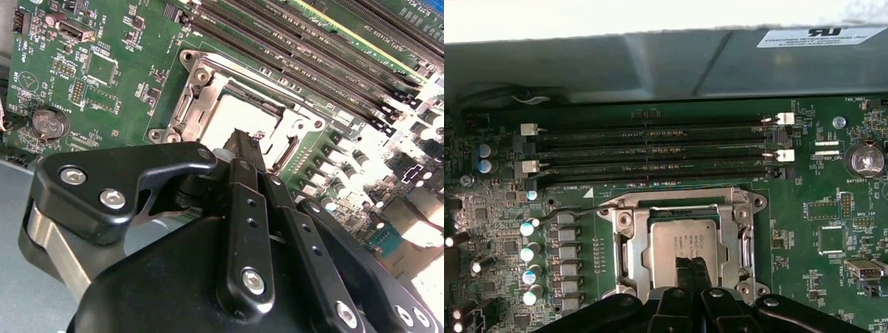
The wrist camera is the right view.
the coin battery at (863, 162) depth	7 in
range to the cpu cover at (628, 248)	7 in
